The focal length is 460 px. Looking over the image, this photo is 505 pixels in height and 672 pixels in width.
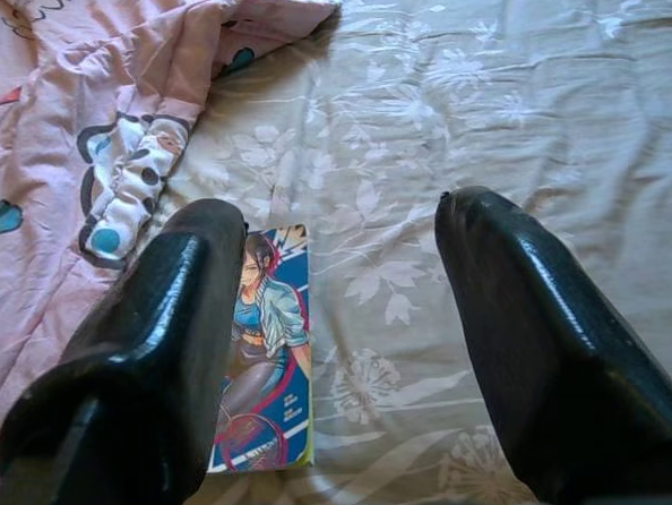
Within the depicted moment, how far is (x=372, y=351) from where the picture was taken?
1.261 ft

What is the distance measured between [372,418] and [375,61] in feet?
1.581

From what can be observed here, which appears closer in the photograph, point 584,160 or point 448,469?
point 448,469

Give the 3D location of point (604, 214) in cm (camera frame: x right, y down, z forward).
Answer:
(27.5, -3.9, 46.0)

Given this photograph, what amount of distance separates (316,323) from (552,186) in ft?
0.976

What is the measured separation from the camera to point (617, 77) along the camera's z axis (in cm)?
59.6

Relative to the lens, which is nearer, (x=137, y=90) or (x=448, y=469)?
(x=448, y=469)

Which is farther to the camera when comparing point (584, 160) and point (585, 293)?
point (584, 160)

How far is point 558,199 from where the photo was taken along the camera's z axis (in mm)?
474

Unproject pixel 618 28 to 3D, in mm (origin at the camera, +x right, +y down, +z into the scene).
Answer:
(415, -329, 659)

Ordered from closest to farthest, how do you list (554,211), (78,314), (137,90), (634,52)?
(78,314)
(554,211)
(137,90)
(634,52)

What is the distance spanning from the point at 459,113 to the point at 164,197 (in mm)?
364

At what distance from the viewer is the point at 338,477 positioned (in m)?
0.341

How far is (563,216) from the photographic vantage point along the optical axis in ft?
1.511

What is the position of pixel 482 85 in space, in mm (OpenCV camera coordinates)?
(192, -220, 593)

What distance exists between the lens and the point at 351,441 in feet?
1.142

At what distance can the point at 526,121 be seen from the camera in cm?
54.8

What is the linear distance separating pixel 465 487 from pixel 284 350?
17.4 centimetres

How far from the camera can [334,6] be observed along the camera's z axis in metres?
0.661

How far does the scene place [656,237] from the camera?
44.1 centimetres

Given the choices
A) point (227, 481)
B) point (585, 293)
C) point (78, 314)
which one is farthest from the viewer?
point (78, 314)

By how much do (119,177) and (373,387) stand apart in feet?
1.094

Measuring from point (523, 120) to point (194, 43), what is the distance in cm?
41.1
